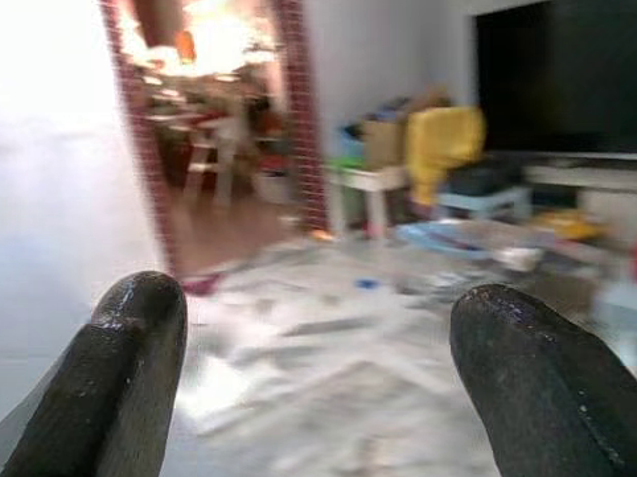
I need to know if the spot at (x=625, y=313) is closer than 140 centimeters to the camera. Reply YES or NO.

YES

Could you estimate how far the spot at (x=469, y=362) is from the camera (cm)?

9.8 centimeters

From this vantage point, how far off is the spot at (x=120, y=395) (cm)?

6.5 centimeters

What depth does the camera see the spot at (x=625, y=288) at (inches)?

38.3 inches

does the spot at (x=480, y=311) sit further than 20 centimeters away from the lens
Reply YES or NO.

NO

